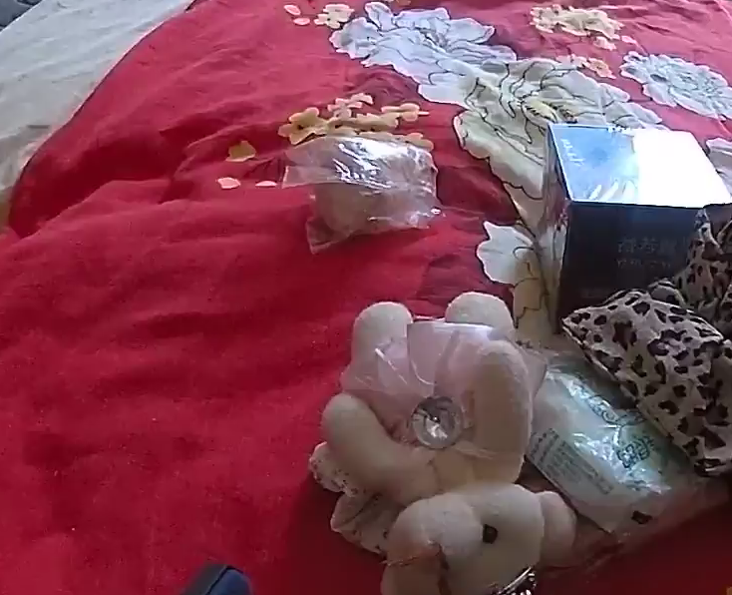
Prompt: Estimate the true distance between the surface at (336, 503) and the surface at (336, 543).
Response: Roughly 0.6 inches.

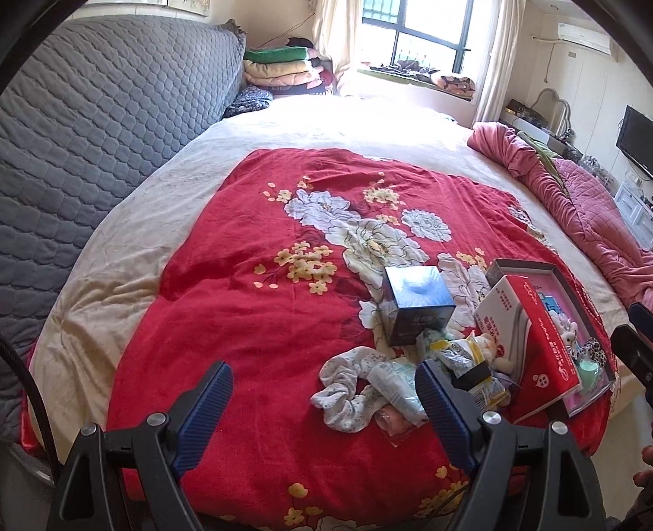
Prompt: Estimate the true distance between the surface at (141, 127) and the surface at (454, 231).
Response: Roughly 33.0 inches.

